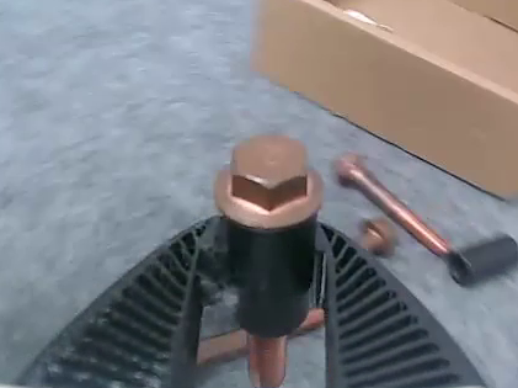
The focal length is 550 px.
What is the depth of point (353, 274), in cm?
10.9
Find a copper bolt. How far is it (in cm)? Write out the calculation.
Pixel: (351, 170)
Edges: (338, 158), (438, 255)
Apparent size = √((438 − 338)² + (255 − 158)²) = 139 px
Real size ≈ 7.2 cm
Distance = focal length × real size / apparent size = 550 × 7.2 / 139 = 28.5 cm
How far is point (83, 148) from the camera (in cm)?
29.4
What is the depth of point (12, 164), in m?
0.280
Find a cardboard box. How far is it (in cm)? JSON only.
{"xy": [410, 80], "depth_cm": 30.2}
